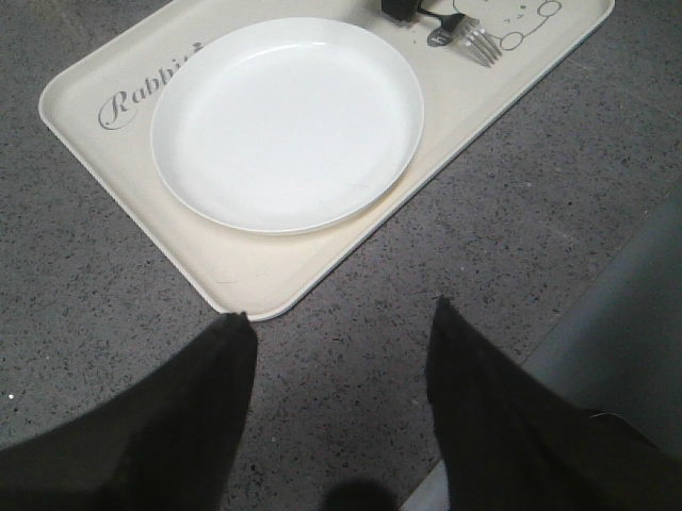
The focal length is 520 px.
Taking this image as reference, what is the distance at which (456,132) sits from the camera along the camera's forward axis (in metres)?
0.356

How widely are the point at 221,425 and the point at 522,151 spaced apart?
0.299 meters

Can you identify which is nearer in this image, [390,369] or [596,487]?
[596,487]

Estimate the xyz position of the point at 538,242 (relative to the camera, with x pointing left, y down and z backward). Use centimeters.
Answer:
(-11.7, 0.6, -31.3)

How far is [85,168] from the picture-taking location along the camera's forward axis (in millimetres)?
371

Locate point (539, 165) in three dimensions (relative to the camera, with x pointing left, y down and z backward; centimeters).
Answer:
(-12.7, -4.3, -33.8)

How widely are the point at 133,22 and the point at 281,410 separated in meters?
0.350

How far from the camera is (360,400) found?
278mm

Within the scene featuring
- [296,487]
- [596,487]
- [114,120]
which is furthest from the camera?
[114,120]

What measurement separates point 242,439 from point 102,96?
0.280 meters

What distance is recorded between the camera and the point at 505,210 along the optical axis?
32.5cm

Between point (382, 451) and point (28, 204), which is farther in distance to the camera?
point (28, 204)

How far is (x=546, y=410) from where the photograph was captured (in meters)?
0.080

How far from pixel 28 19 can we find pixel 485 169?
1.353ft

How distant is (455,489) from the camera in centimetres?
10.4

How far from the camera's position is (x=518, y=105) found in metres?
0.363

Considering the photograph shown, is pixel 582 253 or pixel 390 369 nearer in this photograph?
pixel 390 369

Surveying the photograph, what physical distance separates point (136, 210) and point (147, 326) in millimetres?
80

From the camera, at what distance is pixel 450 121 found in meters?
0.361

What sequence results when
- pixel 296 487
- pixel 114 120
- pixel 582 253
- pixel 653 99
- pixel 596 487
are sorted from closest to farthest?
1. pixel 596 487
2. pixel 296 487
3. pixel 582 253
4. pixel 653 99
5. pixel 114 120

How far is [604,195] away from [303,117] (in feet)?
0.667

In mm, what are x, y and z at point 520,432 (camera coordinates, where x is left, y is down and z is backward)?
(-26, 30, -78)

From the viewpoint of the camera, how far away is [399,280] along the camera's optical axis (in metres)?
0.309
